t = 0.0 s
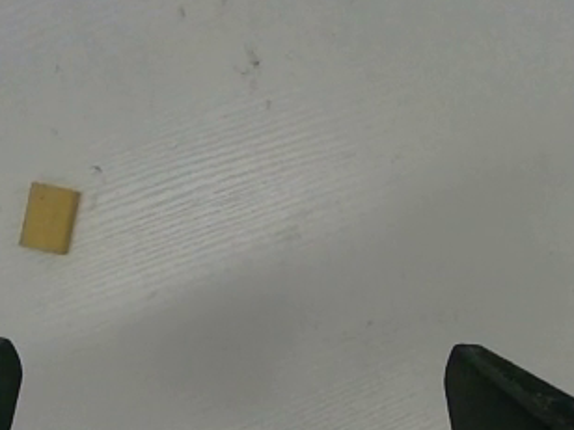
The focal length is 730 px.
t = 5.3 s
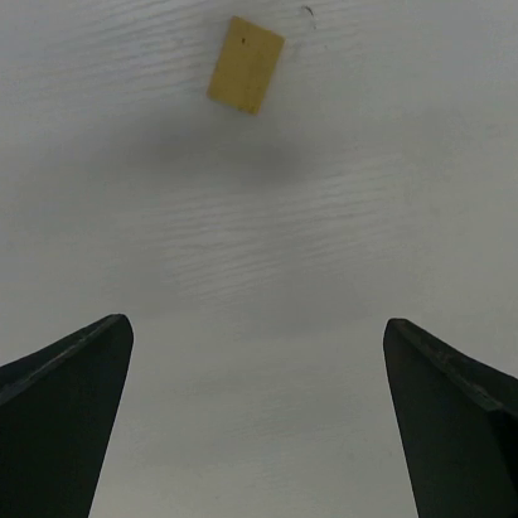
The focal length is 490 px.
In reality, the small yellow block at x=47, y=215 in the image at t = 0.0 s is 24 millimeters wide.
